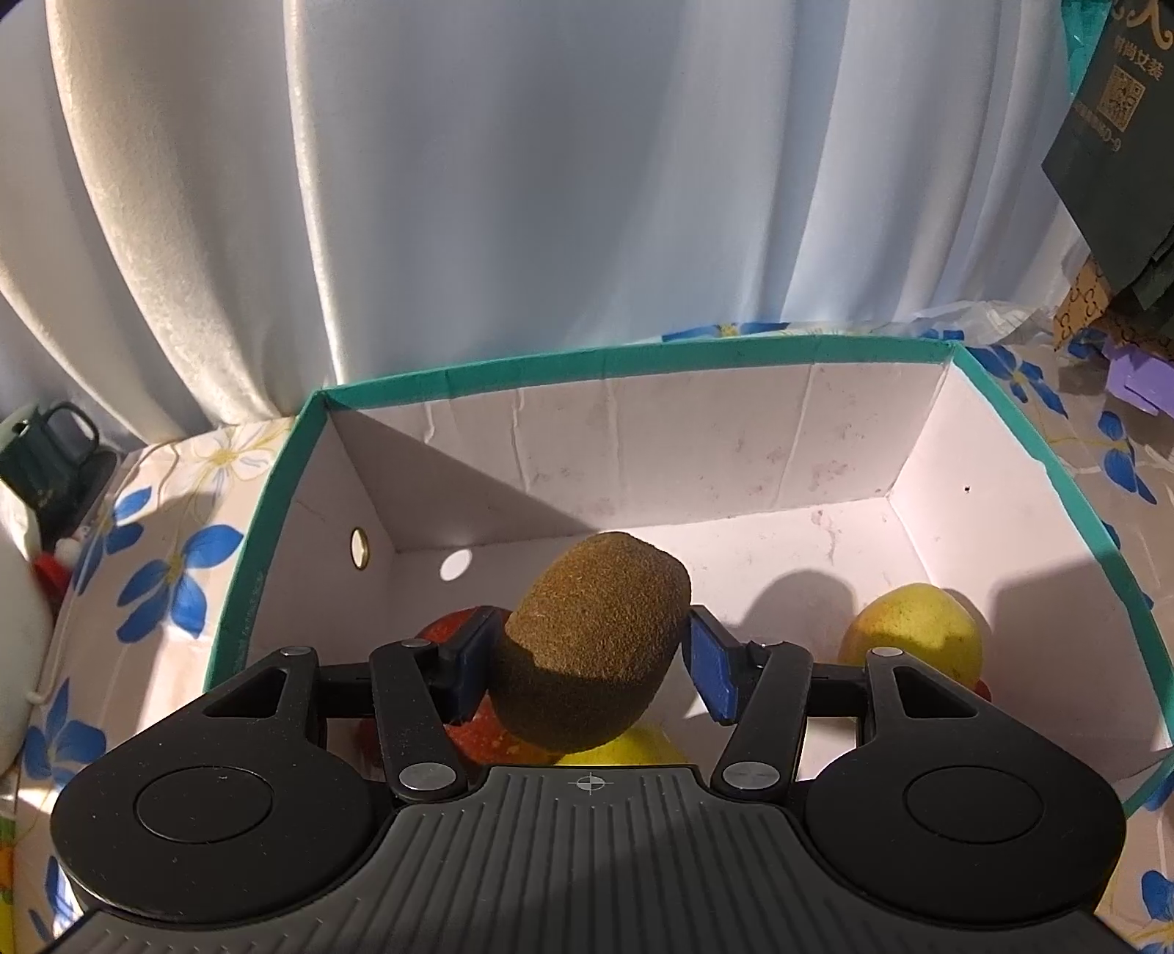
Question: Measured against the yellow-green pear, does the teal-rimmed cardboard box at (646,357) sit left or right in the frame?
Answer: Left.

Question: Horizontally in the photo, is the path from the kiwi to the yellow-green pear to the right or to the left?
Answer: Right.

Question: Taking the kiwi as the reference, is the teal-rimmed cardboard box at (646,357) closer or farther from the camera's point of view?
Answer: Farther.

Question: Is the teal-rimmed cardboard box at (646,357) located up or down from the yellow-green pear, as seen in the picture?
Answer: Up.

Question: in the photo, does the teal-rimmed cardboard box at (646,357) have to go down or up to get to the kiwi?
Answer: Down.

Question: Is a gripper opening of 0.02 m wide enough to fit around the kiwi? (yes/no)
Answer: No.

